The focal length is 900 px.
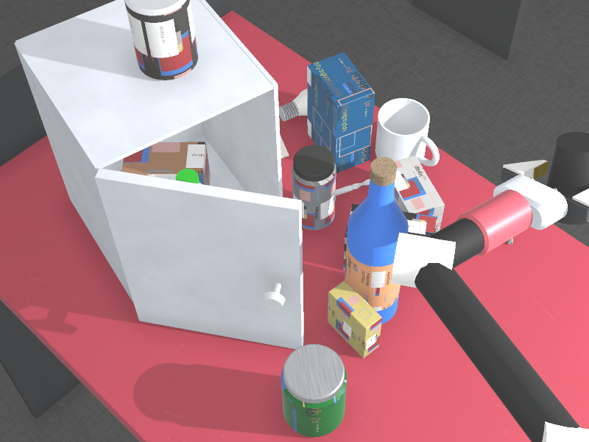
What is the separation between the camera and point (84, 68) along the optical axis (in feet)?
3.634

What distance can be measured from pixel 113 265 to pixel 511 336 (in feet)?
1.867

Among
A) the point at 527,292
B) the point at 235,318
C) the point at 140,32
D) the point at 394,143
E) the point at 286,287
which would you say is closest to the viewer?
the point at 140,32

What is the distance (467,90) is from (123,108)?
1633 millimetres

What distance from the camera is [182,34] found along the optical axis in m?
1.044

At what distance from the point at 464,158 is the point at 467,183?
39.48 inches

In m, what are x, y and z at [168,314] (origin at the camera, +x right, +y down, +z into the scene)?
(-0.172, 0.127, 1.230)

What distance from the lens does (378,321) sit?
3.845 feet

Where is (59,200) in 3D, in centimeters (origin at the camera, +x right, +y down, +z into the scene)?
(-36.4, -3.1, 139.6)

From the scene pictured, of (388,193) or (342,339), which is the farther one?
(342,339)

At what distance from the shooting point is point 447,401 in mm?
1188

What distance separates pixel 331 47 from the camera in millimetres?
2640

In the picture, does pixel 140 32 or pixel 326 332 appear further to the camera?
pixel 326 332

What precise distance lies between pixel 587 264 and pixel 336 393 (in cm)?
46.0

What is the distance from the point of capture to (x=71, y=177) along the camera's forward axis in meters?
1.250

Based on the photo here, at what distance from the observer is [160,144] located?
134.8cm

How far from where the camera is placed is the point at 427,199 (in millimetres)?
1293
